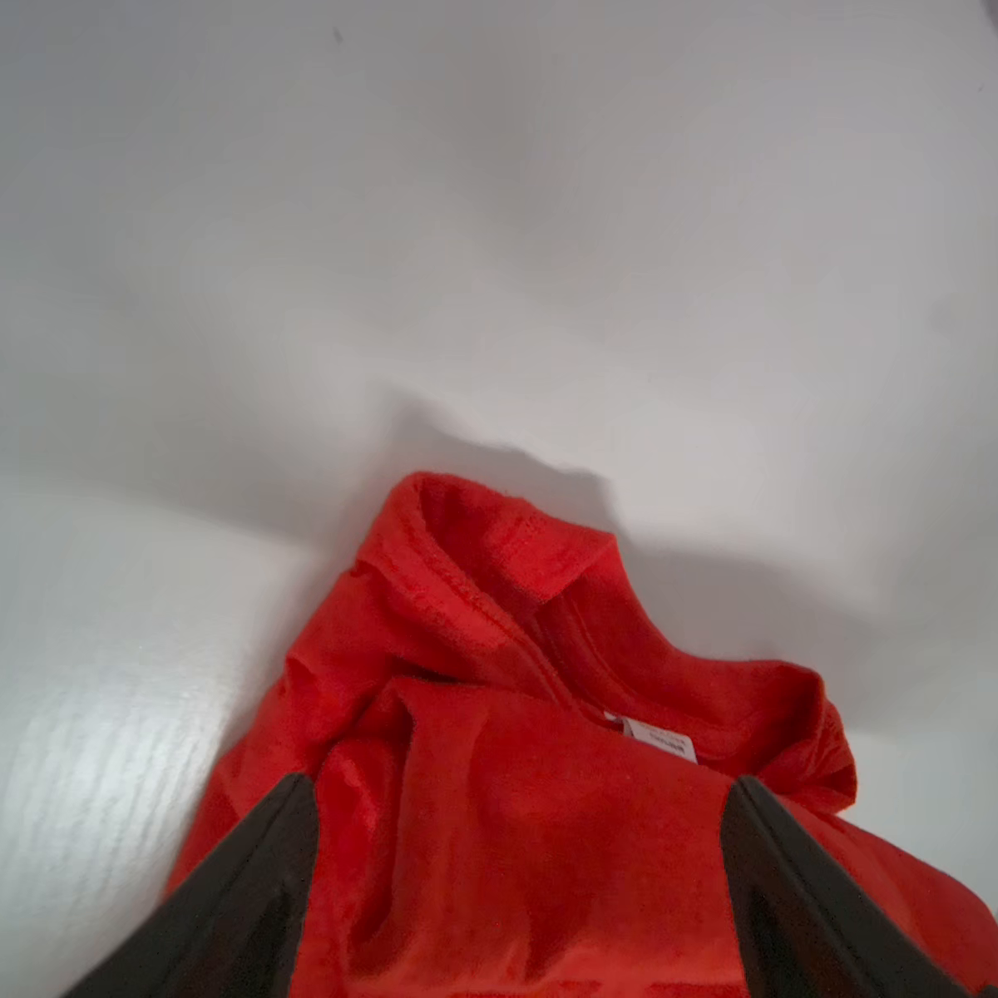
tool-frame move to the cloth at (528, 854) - right: 0.5 centimetres, down: 2.6 centimetres, forward: 0.9 centimetres
